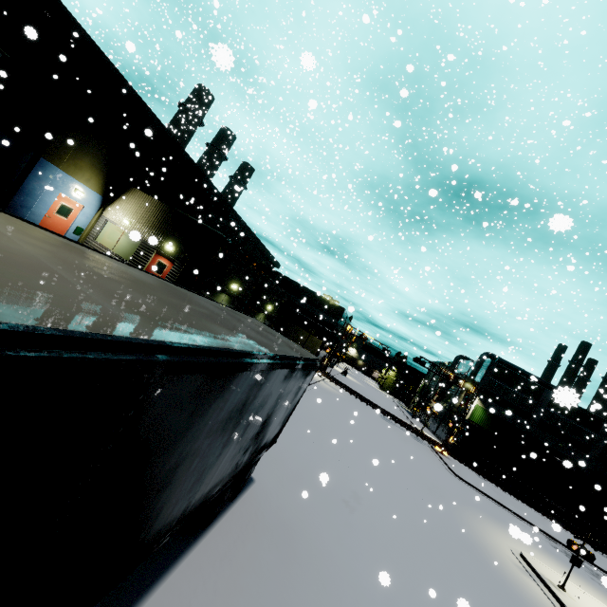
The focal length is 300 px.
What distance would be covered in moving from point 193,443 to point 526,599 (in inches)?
646

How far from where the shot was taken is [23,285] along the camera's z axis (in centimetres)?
155

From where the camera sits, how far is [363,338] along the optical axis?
49.2 metres

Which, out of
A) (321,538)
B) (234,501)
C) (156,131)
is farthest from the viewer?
(156,131)

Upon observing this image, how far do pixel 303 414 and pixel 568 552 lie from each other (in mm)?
25984

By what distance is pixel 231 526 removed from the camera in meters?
6.71

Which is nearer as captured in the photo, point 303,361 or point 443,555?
point 303,361

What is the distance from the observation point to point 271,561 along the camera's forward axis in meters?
6.41

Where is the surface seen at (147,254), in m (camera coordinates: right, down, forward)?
(-8.92, -2.79, 17.36)

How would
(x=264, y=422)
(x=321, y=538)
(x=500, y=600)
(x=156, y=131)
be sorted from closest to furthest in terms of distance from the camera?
1. (x=264, y=422)
2. (x=321, y=538)
3. (x=500, y=600)
4. (x=156, y=131)

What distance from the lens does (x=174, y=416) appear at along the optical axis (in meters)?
2.50

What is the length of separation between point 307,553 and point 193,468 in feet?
18.7

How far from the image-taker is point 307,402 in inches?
892

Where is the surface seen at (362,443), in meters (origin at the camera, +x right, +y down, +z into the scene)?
(3.98, 9.40, 20.39)

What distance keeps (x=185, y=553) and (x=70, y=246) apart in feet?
18.3

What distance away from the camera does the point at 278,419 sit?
7398mm

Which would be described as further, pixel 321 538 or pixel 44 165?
pixel 44 165

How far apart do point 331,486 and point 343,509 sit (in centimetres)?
124

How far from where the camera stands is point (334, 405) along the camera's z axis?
27.7 m

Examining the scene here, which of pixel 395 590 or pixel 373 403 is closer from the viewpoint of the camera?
pixel 395 590

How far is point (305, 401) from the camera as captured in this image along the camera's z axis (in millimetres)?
22609

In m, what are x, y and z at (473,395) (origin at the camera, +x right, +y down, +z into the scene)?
(21.02, 11.30, 37.47)

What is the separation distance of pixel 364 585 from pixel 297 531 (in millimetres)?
1952
